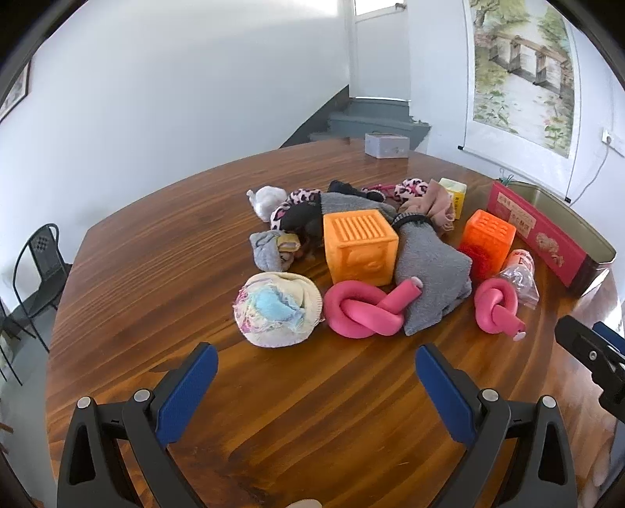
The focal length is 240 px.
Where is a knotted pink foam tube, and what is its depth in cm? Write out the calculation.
Location: (356, 309)
Edge pixels: (323, 311), (405, 306)
Span in the image = √((405 − 323)² + (311 − 306)²) = 82 px
Physical span ≈ 6.0 cm
Distance from the camera = focal length × physical span ÷ span in the image = 240 × 6.0 ÷ 82 = 17.6 cm
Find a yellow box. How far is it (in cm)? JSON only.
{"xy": [454, 187], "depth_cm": 29.8}
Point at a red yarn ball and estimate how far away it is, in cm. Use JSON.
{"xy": [480, 267], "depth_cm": 19.0}
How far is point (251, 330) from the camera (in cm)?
14.8
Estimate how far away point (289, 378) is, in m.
0.157
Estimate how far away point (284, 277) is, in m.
0.172
